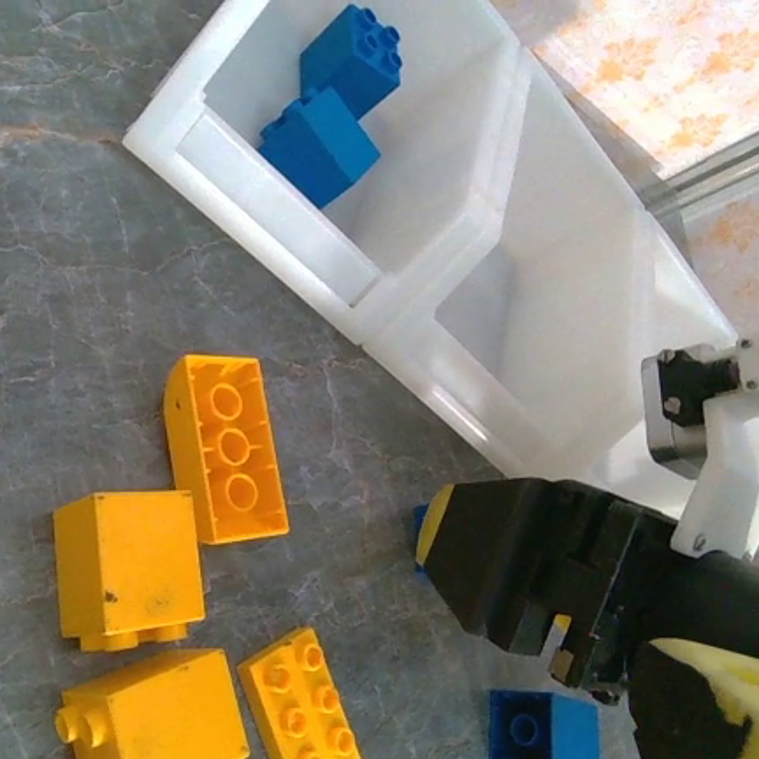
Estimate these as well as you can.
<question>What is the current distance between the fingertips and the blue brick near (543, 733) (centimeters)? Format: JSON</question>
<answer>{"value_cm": 25.8}</answer>
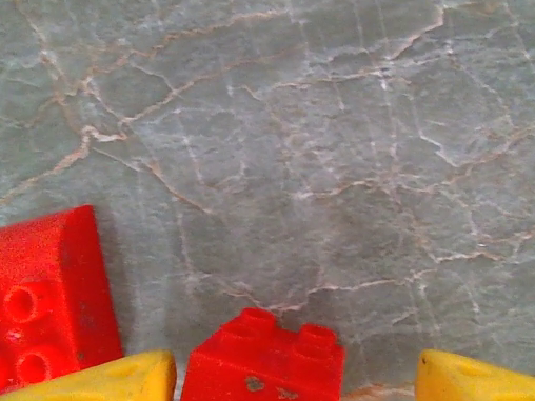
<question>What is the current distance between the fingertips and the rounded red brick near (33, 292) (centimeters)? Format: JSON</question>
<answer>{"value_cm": 6.6}</answer>
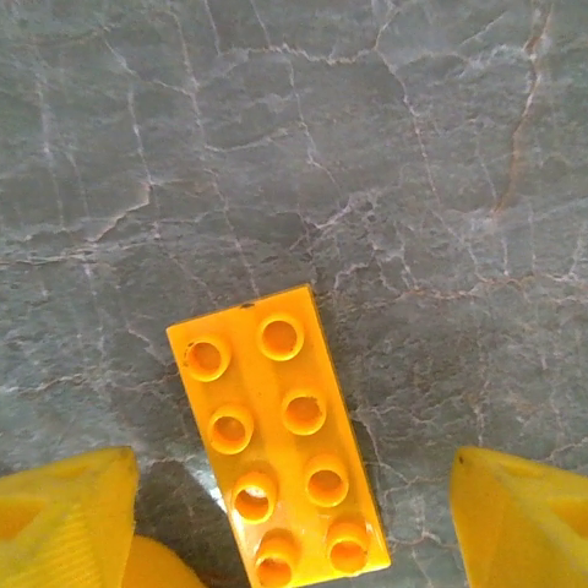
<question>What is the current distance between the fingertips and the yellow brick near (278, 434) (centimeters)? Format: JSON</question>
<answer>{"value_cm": 0.9}</answer>
